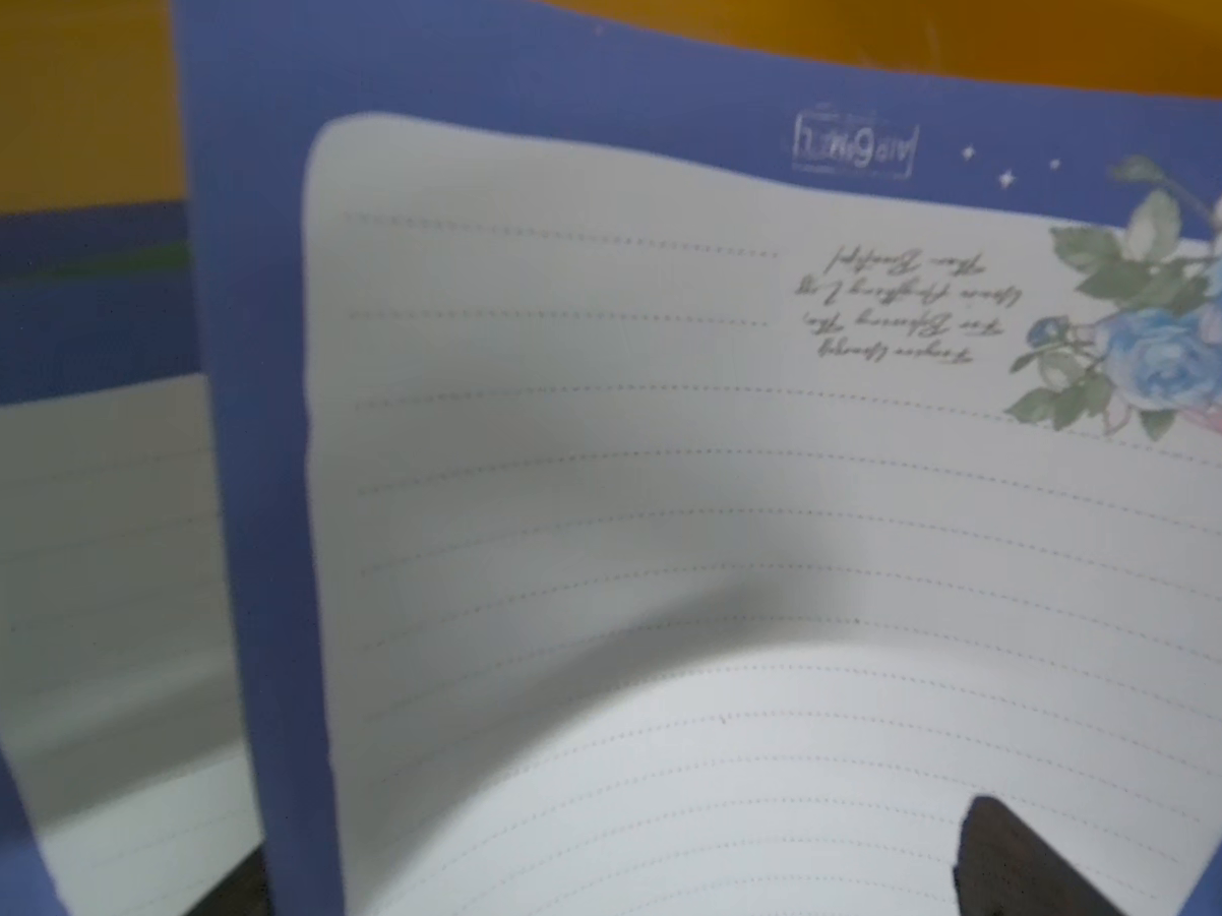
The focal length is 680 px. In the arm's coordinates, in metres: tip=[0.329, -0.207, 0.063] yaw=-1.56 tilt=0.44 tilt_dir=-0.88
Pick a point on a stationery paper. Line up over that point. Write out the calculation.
Stationery paper: pixel (890, 567)
Where the gripper would land: (592, 707)
Gap right in the picture ~ 0.050 m
Gap up in the picture ~ 0.023 m
Picture right, in the arm's axes = (cos(yaw), sin(yaw)) = (cos(-1.56), sin(-1.56)) = (0.011, -1.000)
Picture up, in the arm's axes = (-sin(yaw), cos(yaw)) = (1.000, 0.011)
Move = gap right * picture right + gap up * picture up = 0.050 * (0.011, -1.000) + 0.023 * (1.000, 0.011) = (0.024, -0.050) m
New position = tip + move = (0.329, -0.207) + (0.024, -0.050) = (0.353, -0.257) m
Length of the move = sqrt(0.024**2 + (-0.050)**2) = 0.055 m
Lined up to begin with (within 0.02 m)? 0.055 >= 0.02, so no
